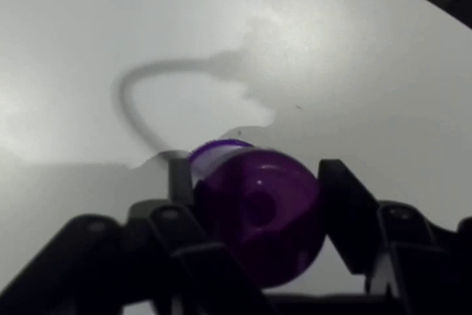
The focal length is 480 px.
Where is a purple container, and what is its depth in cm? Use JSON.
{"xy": [255, 188], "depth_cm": 15.2}
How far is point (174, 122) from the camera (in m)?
0.262
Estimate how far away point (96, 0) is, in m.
0.255
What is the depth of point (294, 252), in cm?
15.3
